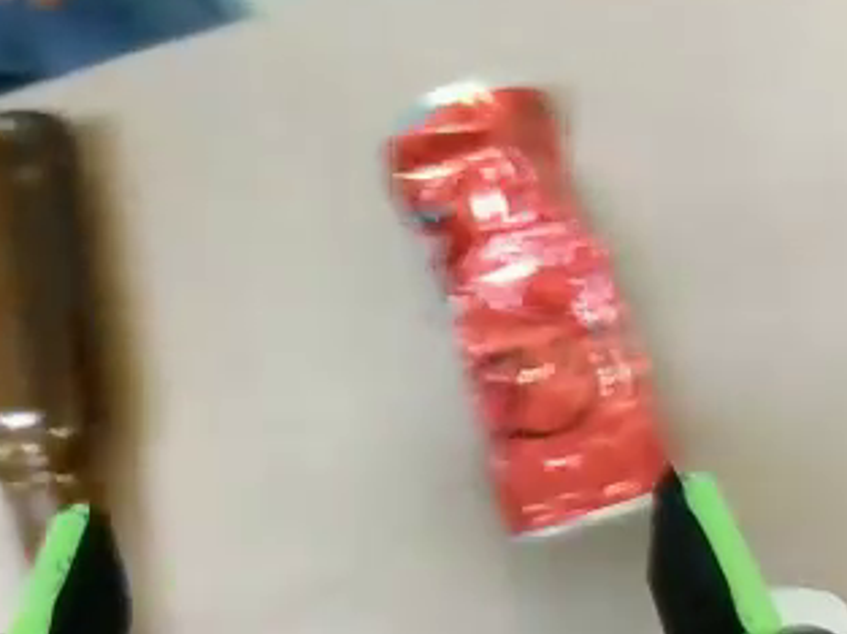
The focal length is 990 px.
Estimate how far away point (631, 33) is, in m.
0.31
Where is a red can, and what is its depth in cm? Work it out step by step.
Position in the image: (556, 361)
Opposite edges: (460, 85), (601, 518)
Size in pixels = sqrt((601 - 460)^2 + (518 - 85)^2) = 455 px
True size: about 12.6 cm
Distance = focal length * true size / size in pixels = 990 * 12.6 / 455 = 27.4 cm
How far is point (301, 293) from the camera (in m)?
0.33
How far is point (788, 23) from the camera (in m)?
0.29
